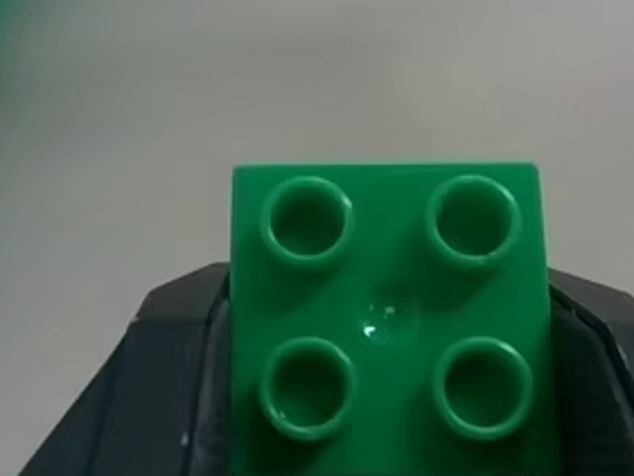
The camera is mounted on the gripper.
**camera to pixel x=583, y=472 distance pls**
The range from the camera to pixel x=583, y=472 is 7.9 cm.

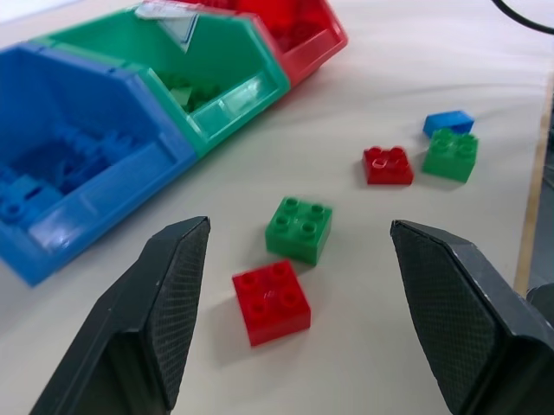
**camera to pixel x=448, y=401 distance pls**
The range from the camera to pixel x=448, y=401 is 7.1 cm.

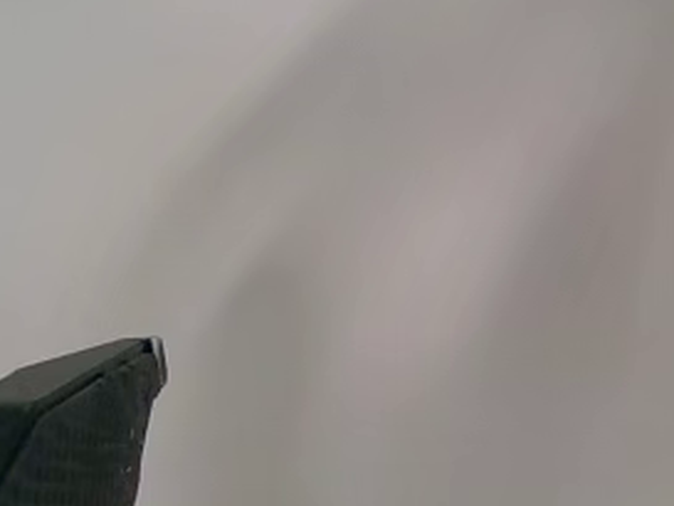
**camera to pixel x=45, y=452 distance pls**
The range from the camera to pixel x=45, y=452 is 7.6 cm.

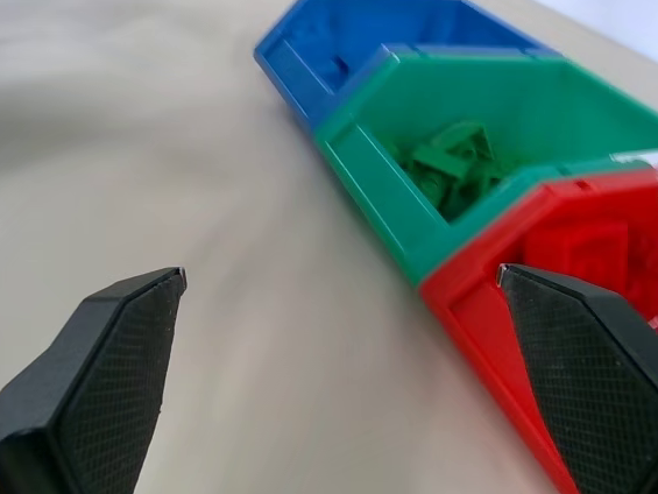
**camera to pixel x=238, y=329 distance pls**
The range from the camera to pixel x=238, y=329 is 19.5 cm.

